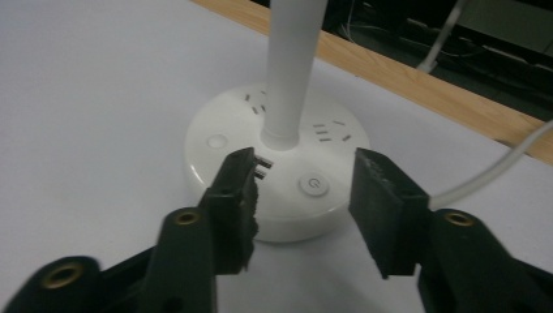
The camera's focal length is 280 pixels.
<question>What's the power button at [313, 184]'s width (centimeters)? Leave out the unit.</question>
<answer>1.6</answer>
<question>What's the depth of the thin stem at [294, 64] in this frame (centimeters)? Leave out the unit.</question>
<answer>12.8</answer>
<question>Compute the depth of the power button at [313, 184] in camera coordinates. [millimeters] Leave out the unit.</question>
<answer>154</answer>
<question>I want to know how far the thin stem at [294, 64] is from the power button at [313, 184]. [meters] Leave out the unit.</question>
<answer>0.064</answer>
